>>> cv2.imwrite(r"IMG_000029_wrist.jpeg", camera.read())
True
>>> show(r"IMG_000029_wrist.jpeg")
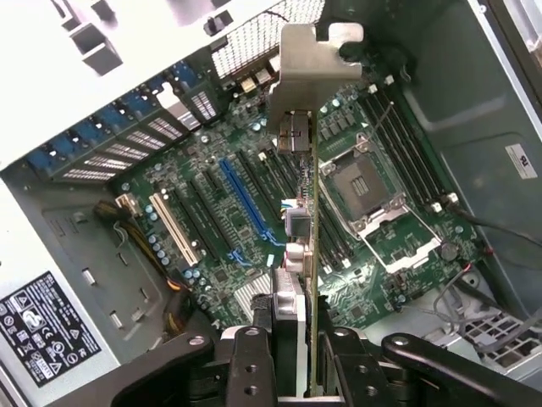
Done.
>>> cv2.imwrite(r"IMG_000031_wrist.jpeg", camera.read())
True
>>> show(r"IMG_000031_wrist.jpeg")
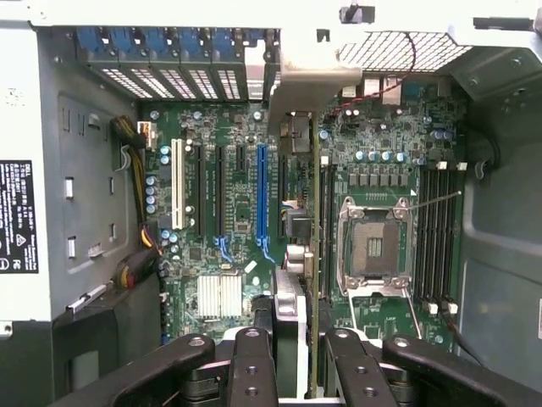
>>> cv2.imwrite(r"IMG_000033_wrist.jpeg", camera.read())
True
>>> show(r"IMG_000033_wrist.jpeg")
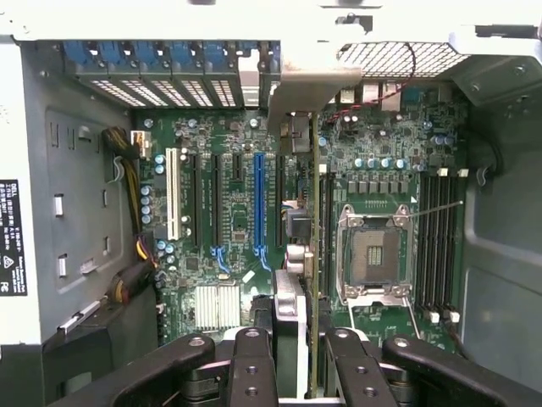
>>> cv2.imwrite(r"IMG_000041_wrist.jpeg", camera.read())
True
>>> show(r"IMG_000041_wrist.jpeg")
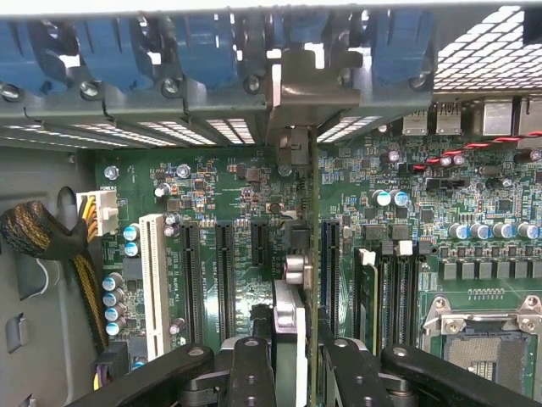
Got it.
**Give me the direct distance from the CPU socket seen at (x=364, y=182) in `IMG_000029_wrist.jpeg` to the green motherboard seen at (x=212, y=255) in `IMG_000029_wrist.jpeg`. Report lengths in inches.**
7.3 inches

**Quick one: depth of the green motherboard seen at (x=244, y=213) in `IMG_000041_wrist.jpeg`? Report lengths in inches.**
7.7 inches

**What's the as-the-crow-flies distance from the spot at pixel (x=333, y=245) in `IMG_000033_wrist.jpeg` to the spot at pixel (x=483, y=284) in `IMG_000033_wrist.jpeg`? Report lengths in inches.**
5.6 inches

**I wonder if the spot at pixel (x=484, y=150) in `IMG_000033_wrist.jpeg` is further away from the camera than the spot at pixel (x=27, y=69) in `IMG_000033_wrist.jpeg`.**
yes

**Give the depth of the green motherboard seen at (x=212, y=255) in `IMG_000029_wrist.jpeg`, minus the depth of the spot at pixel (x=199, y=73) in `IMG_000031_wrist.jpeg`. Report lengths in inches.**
4.6 inches

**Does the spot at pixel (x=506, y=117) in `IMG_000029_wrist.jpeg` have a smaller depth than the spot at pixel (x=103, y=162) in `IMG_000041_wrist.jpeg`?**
no

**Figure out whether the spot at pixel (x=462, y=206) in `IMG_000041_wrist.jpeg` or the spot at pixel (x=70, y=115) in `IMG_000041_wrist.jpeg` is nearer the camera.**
the spot at pixel (x=70, y=115) in `IMG_000041_wrist.jpeg`

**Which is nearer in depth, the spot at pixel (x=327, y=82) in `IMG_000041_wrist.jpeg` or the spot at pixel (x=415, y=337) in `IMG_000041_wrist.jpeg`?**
the spot at pixel (x=327, y=82) in `IMG_000041_wrist.jpeg`

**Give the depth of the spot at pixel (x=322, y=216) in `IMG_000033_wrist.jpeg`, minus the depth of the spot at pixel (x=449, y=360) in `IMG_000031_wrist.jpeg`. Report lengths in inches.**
9.4 inches

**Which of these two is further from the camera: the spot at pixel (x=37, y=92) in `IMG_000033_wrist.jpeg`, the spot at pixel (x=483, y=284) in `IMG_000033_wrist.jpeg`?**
the spot at pixel (x=483, y=284) in `IMG_000033_wrist.jpeg`

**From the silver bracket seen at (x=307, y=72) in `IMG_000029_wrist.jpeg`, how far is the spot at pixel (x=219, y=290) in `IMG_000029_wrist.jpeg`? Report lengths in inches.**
12.1 inches

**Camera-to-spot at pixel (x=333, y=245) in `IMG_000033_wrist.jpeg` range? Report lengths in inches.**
13.1 inches

